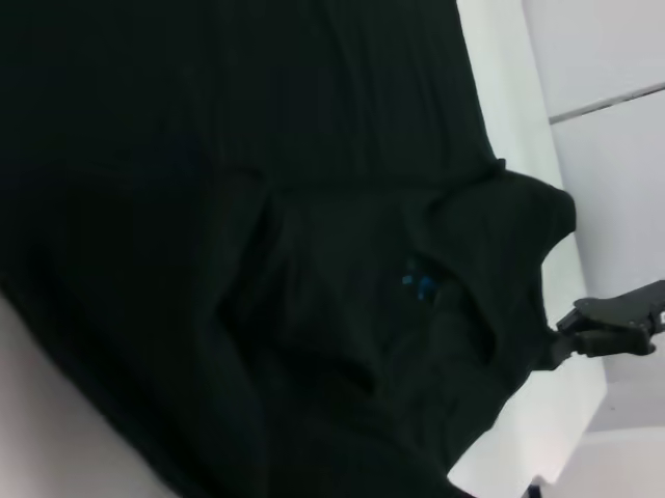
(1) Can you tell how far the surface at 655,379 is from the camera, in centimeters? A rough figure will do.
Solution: 87 centimeters.
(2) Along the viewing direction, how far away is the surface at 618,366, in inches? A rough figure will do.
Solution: 35 inches.
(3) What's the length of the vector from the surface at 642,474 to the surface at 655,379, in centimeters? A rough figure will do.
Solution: 25 centimeters.
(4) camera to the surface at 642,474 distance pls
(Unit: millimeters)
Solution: 1030 millimeters.
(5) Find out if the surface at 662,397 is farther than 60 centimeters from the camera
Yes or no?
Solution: Yes.
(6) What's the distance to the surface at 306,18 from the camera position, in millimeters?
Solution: 341 millimeters.
